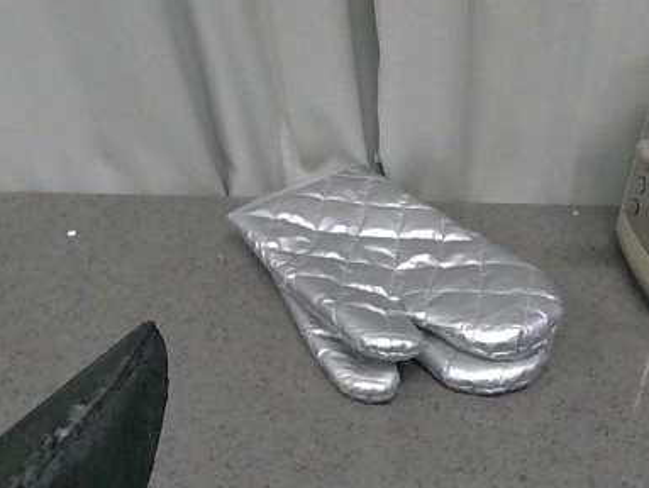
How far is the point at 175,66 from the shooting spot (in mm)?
611

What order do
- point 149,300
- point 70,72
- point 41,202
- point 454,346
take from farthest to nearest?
point 41,202 → point 70,72 → point 149,300 → point 454,346

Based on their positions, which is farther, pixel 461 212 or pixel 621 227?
pixel 461 212

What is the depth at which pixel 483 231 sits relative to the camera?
62.8 cm

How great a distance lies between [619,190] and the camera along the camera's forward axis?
0.64 m

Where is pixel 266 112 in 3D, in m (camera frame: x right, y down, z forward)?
(-0.054, -0.125, 0.645)

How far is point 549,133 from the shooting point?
24.32 inches

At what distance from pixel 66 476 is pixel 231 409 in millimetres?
397

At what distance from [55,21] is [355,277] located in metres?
0.34

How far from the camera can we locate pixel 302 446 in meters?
0.43

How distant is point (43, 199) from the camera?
0.69m

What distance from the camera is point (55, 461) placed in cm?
7.3

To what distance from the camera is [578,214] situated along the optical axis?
0.65 meters

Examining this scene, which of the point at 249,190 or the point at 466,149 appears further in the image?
the point at 249,190

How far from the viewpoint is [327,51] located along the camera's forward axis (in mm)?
582

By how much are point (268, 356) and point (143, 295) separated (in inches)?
5.02

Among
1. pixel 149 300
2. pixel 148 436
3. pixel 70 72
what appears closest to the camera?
pixel 148 436

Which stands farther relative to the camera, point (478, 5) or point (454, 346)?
point (478, 5)

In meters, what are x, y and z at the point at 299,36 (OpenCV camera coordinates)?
(-0.021, -0.178, 0.574)

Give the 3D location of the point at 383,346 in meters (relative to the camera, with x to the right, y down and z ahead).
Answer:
(0.039, 0.066, 0.442)

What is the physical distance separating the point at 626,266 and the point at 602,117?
13.8 centimetres

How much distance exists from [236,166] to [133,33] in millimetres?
156

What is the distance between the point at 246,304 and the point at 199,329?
0.04m
